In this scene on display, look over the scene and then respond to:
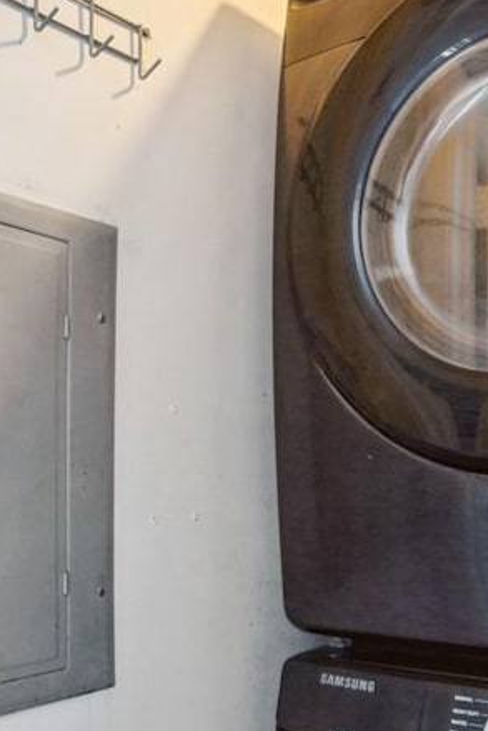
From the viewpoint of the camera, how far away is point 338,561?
1004mm

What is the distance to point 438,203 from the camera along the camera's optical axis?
1.01 metres

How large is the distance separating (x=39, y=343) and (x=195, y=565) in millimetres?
363

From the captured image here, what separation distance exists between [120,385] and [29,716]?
372mm

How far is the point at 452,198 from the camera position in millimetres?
1000

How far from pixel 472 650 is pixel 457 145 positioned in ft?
1.87

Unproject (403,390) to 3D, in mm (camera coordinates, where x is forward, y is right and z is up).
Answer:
(936, 175, -28)

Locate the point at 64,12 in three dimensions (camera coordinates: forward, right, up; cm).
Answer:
(102, -19, 39)

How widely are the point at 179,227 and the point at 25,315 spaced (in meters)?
0.29

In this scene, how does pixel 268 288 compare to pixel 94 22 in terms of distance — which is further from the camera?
pixel 268 288

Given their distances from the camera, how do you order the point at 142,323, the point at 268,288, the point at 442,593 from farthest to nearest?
the point at 268,288, the point at 142,323, the point at 442,593

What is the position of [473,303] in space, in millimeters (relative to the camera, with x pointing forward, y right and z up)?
(965, 260, 69)

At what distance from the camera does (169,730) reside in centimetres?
106

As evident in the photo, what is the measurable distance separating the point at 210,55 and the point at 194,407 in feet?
1.57

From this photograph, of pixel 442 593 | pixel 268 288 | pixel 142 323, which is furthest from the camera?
pixel 268 288

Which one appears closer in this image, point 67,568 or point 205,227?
point 67,568

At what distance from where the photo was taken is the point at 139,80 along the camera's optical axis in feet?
3.64

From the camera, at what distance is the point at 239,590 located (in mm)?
1182

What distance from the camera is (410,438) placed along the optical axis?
0.94 meters

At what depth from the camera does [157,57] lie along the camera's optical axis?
1138mm

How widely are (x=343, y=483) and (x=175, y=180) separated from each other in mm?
448

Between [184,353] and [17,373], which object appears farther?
[184,353]

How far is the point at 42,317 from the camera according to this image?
0.95 meters
